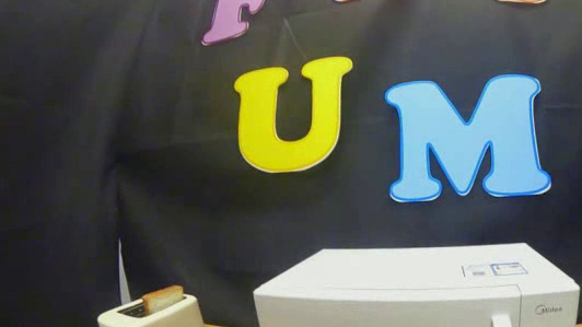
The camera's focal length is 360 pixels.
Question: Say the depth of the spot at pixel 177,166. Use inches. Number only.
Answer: 37.5

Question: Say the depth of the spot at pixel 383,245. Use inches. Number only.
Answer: 28.9

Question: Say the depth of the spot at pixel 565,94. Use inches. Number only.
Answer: 23.4

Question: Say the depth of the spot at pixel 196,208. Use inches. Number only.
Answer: 36.0

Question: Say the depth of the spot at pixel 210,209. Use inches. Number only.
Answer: 35.4

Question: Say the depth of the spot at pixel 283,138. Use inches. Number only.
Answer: 33.7

